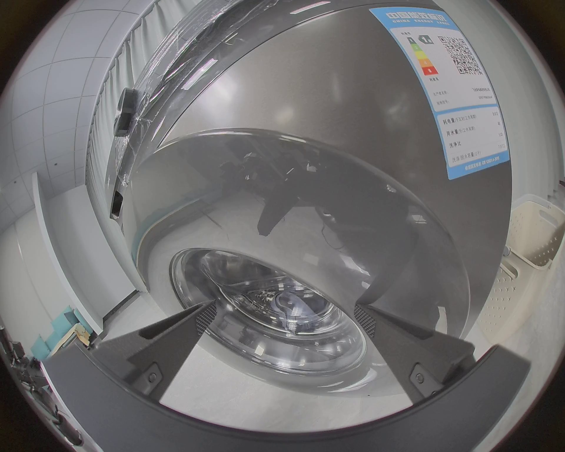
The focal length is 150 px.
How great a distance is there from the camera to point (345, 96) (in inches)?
2.37

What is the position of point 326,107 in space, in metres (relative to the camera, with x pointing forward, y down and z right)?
(0.066, -0.062, 0.023)

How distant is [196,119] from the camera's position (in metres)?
0.084

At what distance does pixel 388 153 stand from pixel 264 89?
0.077 m

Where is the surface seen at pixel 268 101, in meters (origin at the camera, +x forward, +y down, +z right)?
(0.072, -0.070, -0.009)

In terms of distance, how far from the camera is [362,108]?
6.0cm

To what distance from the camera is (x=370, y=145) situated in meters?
0.066

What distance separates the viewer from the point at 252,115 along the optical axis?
7.6 centimetres

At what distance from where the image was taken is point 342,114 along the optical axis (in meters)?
0.065

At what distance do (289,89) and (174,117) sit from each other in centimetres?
9.0

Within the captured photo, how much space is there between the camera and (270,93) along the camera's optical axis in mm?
70

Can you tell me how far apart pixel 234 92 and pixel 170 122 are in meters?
0.061

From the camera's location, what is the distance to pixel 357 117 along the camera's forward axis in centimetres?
6.4

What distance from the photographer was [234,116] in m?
0.079

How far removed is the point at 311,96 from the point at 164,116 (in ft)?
0.380

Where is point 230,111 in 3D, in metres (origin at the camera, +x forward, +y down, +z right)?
(0.078, -0.071, -0.033)
